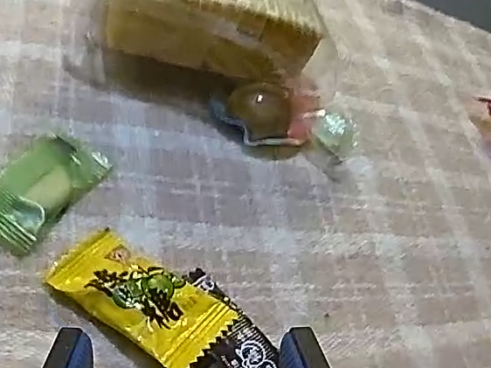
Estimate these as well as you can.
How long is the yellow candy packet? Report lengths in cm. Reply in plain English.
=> Maybe 5cm.
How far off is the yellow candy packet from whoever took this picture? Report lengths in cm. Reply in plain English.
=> Its depth is about 14cm.
